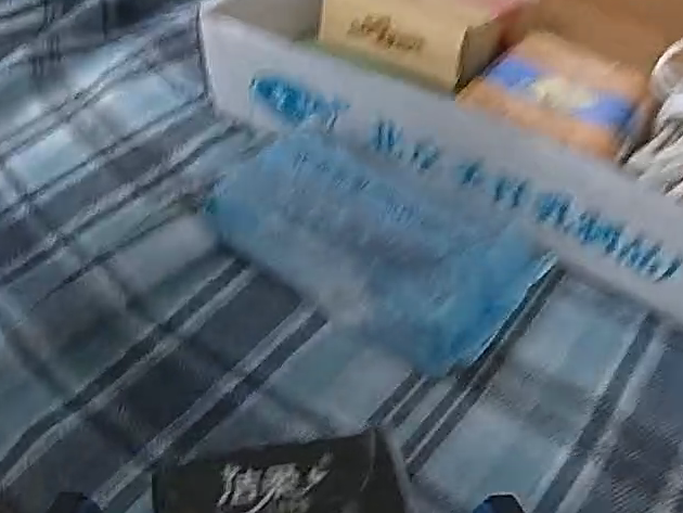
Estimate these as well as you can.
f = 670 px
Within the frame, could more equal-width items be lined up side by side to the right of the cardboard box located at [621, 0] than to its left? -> no
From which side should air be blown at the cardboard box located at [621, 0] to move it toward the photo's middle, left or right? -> right
